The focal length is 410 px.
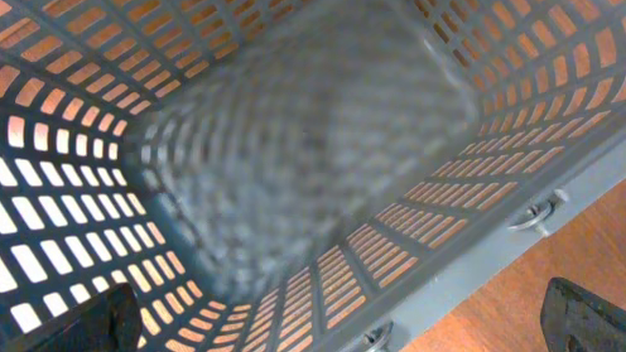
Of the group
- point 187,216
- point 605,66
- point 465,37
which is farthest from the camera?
point 187,216

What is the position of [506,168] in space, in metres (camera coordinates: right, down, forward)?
(0.133, -0.005, 0.271)

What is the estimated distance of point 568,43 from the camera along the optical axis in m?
0.290

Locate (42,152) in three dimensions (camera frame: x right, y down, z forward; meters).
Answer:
(-0.214, -0.019, 0.340)

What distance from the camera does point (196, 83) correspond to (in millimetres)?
453

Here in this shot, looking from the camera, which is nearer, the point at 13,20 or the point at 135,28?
the point at 13,20

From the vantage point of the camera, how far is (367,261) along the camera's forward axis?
29.0 centimetres

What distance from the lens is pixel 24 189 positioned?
0.997ft

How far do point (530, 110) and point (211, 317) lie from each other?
0.347 metres

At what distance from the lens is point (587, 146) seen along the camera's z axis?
0.661 ft

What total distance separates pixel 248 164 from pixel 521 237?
314mm

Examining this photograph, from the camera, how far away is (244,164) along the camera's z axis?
45.1cm

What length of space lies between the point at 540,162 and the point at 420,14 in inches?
10.76

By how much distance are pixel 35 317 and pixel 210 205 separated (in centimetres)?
21.3

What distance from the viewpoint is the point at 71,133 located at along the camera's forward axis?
0.371 meters

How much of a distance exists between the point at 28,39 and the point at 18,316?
175 mm

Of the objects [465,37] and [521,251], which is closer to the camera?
[521,251]

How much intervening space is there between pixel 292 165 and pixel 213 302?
0.163 metres

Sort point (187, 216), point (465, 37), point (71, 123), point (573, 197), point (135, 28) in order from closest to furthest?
point (573, 197) → point (135, 28) → point (71, 123) → point (465, 37) → point (187, 216)

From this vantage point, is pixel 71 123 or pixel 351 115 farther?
pixel 351 115

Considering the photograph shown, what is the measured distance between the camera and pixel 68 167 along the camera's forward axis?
0.362 meters

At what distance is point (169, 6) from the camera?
1.104 feet

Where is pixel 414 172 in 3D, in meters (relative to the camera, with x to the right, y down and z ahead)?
(0.112, -0.004, 0.444)
